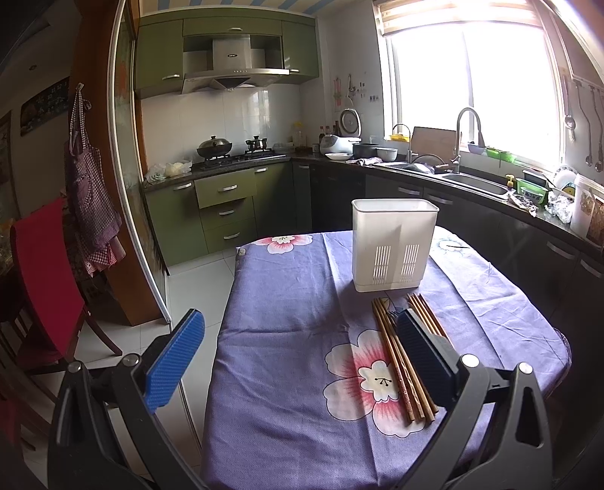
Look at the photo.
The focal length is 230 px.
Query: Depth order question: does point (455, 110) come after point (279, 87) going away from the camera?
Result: no
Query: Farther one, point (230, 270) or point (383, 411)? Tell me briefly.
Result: Point (230, 270), I'd say.
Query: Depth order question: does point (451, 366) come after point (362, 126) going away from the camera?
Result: no
